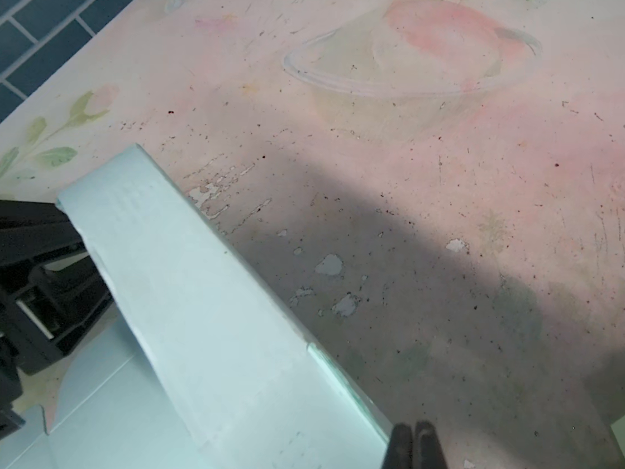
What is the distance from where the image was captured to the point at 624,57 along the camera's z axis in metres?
0.287

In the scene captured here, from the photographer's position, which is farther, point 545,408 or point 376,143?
point 376,143

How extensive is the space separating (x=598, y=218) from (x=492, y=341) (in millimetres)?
120

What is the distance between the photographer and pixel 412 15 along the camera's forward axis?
16.07 inches

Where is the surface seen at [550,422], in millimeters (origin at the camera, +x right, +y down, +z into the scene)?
(145, 109, 206)

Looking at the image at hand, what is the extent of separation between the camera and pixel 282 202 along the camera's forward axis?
1.172 ft

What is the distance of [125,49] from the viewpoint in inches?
22.24

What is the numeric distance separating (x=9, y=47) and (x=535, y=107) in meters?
0.668

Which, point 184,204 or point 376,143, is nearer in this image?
point 184,204

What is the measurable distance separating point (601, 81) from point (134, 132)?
19.02 inches

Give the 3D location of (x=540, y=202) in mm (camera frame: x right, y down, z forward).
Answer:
(179, -23, 264)

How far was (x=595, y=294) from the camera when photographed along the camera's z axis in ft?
0.729

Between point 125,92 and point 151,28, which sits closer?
point 125,92

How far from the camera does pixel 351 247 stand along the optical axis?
31.1 centimetres

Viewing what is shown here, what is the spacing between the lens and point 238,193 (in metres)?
0.382

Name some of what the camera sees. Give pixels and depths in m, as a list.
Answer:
- panel (211, 318): 0.141 m

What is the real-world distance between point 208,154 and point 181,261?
0.926 feet

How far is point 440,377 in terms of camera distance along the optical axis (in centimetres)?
24.3
